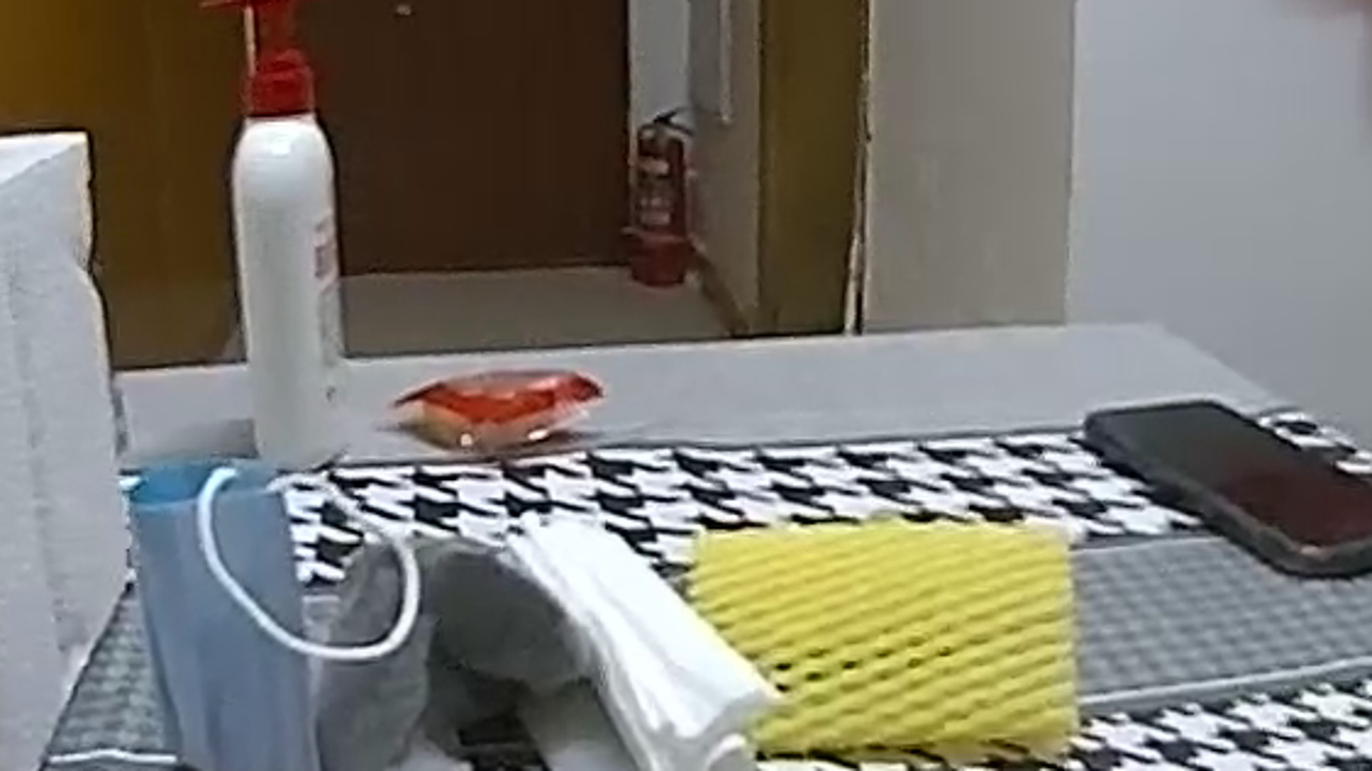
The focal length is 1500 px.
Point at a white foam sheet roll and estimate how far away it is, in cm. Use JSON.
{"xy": [645, 706], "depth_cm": 36.3}
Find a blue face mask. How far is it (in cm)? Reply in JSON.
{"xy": [228, 633], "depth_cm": 36.4}
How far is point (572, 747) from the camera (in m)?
0.392
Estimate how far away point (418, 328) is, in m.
3.664
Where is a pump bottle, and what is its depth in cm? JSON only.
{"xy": [289, 276], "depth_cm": 60.2}
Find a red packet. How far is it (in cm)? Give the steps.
Pixel: (499, 401)
Endpoints: (396, 413), (587, 413)
Apparent size = 587 − 396 = 191 px
Actual size ≈ 8.7 cm
Depth = focal length × actual size / apparent size = 1500 × 8.7 / 191 = 68.3 cm
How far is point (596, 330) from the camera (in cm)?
355.7
